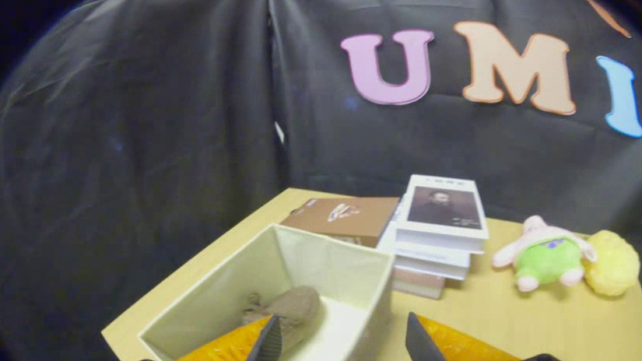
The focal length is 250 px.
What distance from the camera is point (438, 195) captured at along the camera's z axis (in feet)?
1.720

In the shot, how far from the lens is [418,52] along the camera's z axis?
2.220ft

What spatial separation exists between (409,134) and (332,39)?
50.1cm

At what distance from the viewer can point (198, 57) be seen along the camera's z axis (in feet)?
2.222

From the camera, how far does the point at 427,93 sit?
723 mm

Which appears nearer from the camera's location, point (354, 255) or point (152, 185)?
point (354, 255)

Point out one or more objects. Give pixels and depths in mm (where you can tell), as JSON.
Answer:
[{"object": "pale storage box", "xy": [351, 337]}, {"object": "table", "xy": [542, 330], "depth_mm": 227}, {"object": "green-and-pink plush toy", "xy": [546, 255], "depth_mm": 301}, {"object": "brown flat package", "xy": [344, 217], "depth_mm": 570}, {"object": "brown-grey shoe", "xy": [293, 306], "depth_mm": 327}, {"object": "yellow fluffy ball", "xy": [612, 263]}]

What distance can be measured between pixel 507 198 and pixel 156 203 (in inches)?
42.99

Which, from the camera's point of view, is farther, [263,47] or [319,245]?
[263,47]

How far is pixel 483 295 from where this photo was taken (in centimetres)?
34.6

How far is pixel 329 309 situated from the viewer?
14.79 inches

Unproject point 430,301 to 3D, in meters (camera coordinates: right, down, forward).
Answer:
(0.189, 0.235, 0.368)

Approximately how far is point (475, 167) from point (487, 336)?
616 mm

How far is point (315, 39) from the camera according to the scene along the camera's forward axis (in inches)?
33.33

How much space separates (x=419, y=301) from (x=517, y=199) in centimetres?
58.7

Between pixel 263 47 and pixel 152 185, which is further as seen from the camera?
pixel 263 47

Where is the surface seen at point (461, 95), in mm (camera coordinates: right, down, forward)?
(414, -322, 661)

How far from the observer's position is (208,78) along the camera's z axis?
2.367 feet
